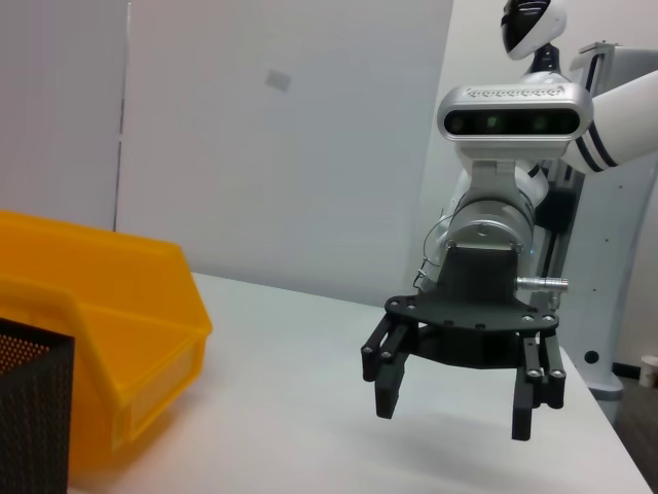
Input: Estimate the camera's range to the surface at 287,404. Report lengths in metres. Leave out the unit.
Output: 0.515
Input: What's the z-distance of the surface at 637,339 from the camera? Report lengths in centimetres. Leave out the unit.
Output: 288.9
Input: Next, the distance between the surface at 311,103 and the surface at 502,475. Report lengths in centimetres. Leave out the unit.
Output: 52.0
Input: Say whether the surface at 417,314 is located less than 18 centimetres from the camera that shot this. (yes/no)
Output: no
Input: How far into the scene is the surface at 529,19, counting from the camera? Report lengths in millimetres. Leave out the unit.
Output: 1935
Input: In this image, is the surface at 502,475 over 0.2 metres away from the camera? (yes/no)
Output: yes
